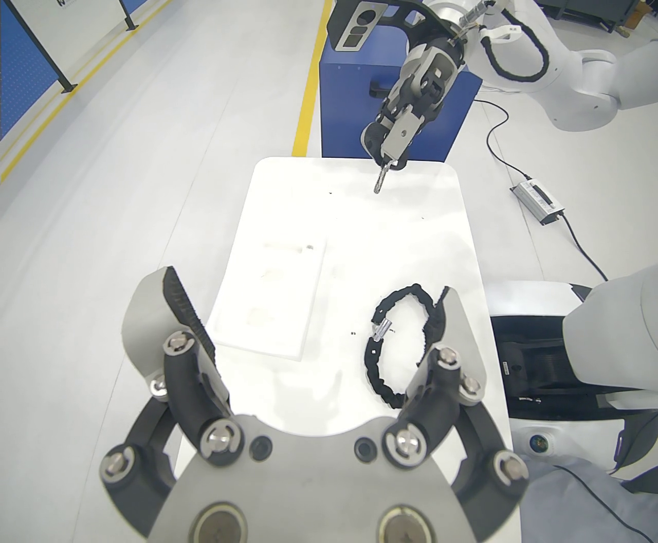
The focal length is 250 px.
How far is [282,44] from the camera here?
239.6cm

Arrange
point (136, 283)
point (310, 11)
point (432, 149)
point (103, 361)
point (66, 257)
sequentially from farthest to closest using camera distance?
1. point (310, 11)
2. point (66, 257)
3. point (136, 283)
4. point (103, 361)
5. point (432, 149)

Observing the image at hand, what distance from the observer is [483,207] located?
1422 millimetres

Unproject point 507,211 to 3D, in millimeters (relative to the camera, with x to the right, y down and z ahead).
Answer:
(1131, -381, 1397)

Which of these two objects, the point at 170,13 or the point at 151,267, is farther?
the point at 170,13

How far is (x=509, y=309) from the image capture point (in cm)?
76.1

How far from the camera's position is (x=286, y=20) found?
2.671 meters

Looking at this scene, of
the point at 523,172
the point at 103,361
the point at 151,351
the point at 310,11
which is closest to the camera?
the point at 151,351

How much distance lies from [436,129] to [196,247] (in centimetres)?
125.0

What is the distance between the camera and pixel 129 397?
41.05 inches

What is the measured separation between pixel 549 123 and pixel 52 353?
139.34 inches

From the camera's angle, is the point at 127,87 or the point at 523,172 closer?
the point at 523,172

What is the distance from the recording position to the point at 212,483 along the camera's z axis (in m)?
0.053

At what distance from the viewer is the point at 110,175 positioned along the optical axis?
1.665m

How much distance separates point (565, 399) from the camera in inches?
26.35

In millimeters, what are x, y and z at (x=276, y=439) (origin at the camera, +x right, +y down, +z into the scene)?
(-10, 42, 62)

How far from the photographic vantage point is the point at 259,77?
2126mm

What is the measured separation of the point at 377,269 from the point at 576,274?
137.7 cm

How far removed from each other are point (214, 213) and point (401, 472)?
1.604m

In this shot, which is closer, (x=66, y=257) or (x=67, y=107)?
(x=66, y=257)

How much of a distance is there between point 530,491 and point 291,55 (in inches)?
127.62

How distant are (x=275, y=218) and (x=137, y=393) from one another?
103.3 cm

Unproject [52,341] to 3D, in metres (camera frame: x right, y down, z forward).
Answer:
(-1.330, 0.331, 1.155)
